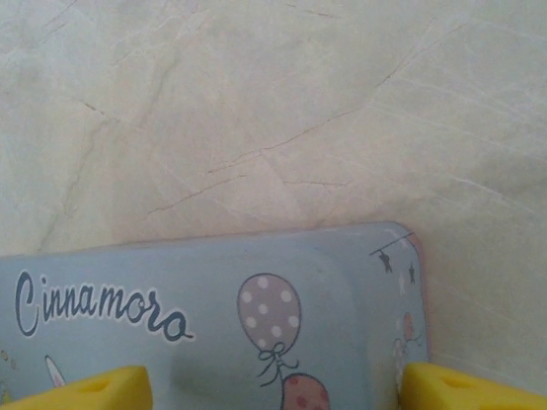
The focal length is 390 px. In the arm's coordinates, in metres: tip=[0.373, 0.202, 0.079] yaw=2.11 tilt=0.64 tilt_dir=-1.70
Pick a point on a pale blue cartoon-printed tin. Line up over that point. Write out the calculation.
Pale blue cartoon-printed tin: pixel (275, 341)
Spot straight below the gripper: (274, 384)
Offset right in the picture ≈ 0.006 m
Offset up in the picture ≈ 0.015 m
Picture right, in the arm's axes = (cos(yaw), sin(yaw)) = (cos(2.11), sin(2.11)) = (-0.513, 0.858)
Picture up, in the arm's axes = (-sin(yaw), cos(yaw)) = (-0.858, -0.513)
Move = offset right × picture right + offset up × picture up = 0.006 × (-0.513, 0.858) + 0.015 × (-0.858, -0.513) = (-0.016, -0.003) m
Target = tip + move = (0.373, 0.202) + (-0.016, -0.003) = (0.357, 0.199) m
Length of the move = √((-0.016)² + (-0.003)²) = 0.016 m
Lined up already (within 0.02 m)? 0.016 < 0.02, so yes
